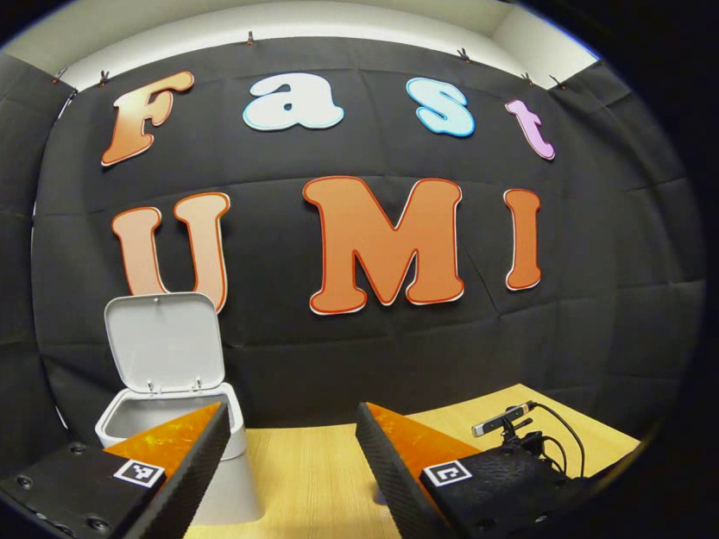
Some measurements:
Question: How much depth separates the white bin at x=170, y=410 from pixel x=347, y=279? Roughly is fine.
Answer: by 22 cm

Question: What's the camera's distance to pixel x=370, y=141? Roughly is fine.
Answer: 60 cm.

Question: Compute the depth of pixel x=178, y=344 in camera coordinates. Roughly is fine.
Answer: It's about 39 cm away.

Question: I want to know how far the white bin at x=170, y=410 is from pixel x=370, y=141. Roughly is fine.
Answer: Approximately 79 cm.

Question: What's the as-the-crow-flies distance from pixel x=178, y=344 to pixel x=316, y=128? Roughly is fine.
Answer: About 61 cm.

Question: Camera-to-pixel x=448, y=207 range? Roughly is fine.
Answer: Depth: 64 cm.

